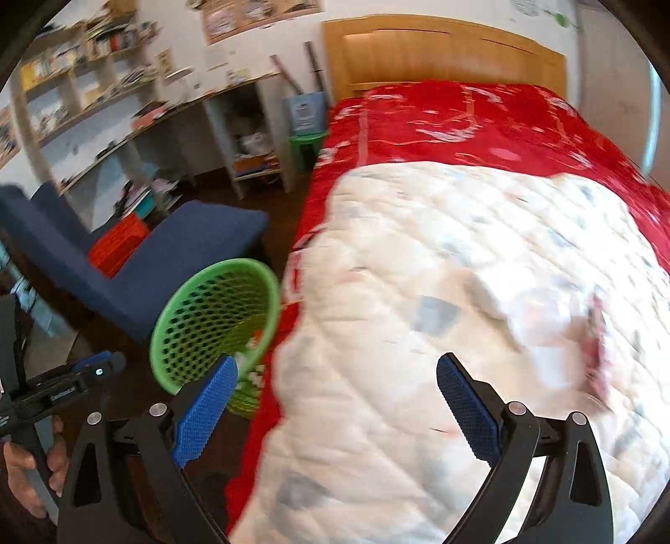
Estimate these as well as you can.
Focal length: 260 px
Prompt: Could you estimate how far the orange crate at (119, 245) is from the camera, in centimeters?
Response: 64.1 cm.

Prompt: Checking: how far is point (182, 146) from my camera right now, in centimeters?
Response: 172.0 cm.

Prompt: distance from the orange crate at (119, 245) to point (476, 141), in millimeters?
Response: 1169 mm.

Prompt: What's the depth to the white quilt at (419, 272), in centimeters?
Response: 25.7 cm.

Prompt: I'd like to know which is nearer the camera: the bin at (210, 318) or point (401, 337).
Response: Point (401, 337).

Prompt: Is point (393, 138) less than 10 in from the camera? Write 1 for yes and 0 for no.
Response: 0

